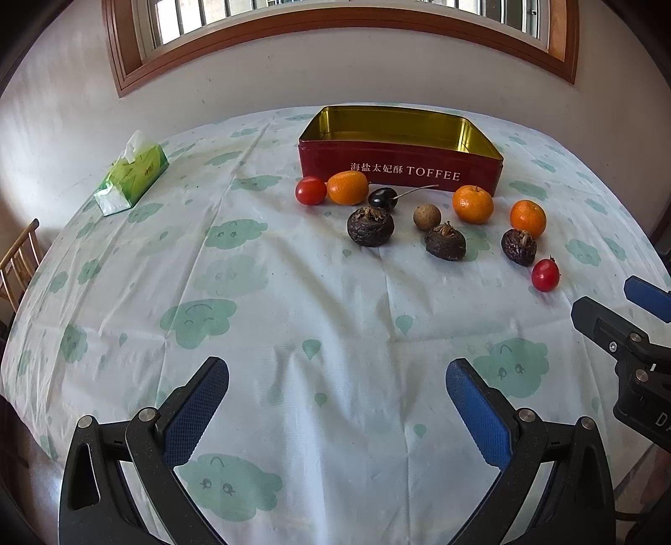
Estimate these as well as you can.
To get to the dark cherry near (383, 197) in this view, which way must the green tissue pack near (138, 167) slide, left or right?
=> right
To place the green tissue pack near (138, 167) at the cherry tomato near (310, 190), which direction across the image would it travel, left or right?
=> right
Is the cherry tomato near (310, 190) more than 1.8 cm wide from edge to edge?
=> yes
